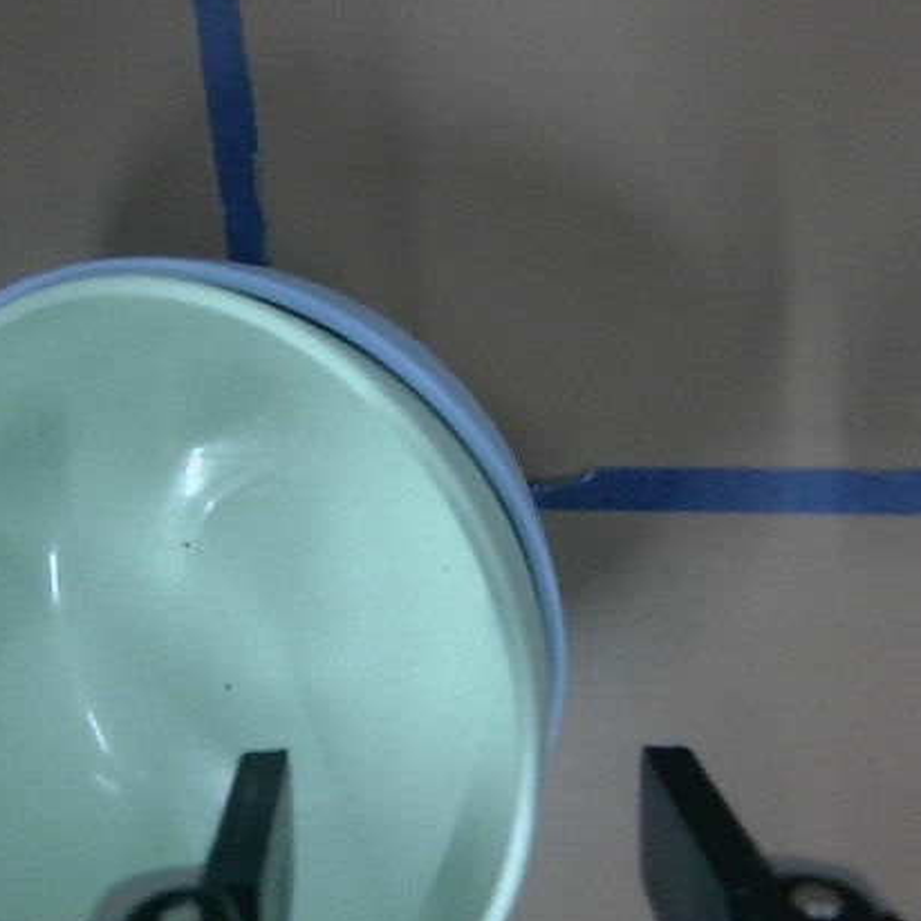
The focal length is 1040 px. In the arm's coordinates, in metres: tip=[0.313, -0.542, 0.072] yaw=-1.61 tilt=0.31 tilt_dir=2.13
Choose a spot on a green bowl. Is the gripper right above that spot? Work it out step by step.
Green bowl: pixel (166, 541)
Where the gripper would land: (509, 660)
Error right in the picture ≈ -0.075 m
Error up in the picture ≈ 0.017 m
Picture right, in the arm's axes = (cos(yaw), sin(yaw)) = (cos(-1.61), sin(-1.61)) = (-0.039, -0.999)
Picture up, in the arm's axes = (-sin(yaw), cos(yaw)) = (0.999, -0.039)
Move = error right * picture right + error up * picture up = -0.075 * (-0.039, -0.999) + 0.017 * (0.999, -0.039) = (0.020, 0.074) m
Target = tip + move = (0.313, -0.542) + (0.020, 0.074) = (0.333, -0.468) m
Length of the move = sqrt(0.020^2 + 0.074^2) = 0.077 m
Lined up (within 0.02 m)? 0.077 >= 0.02, so no
